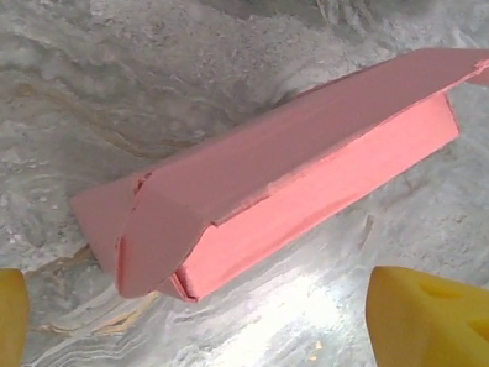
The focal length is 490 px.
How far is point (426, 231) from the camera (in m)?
0.33
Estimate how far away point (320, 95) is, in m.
0.19
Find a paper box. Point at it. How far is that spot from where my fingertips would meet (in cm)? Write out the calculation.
Where the fingertips would meet: pixel (195, 296), depth ≈ 9.3 cm
Paper box: pixel (178, 227), depth ≈ 12.9 cm
Ahead = object depth - fingertip depth = 12.9 - 9.3 = 3.6 cm
Right of the fingertips ≈ -0.4 cm
Down from the fingertips ≈ -0.5 cm
Distance = sqrt(ahead^2 + right^2 + down^2) = sqrt(3.6^2 + (-0.4)^2 + (-0.5)^2) = 3.7 cm
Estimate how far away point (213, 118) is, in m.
0.28
